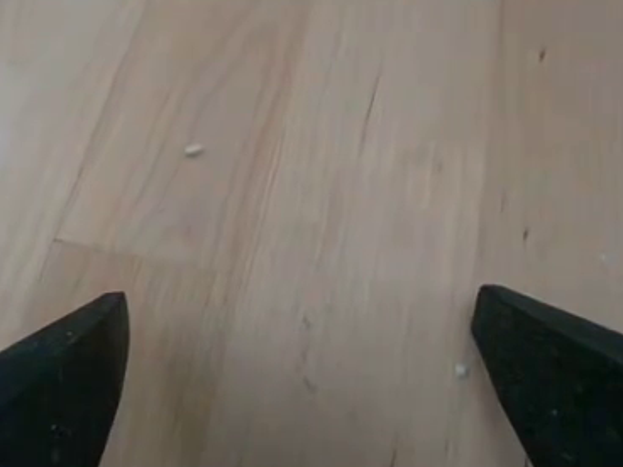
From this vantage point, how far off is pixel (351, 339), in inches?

4.4 inches

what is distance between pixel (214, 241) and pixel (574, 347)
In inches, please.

2.8 inches

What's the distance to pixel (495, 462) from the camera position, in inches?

4.0 inches

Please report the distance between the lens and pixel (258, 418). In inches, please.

4.2 inches

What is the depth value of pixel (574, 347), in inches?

3.4 inches

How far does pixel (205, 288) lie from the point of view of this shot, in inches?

4.5 inches

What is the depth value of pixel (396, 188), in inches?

4.9 inches

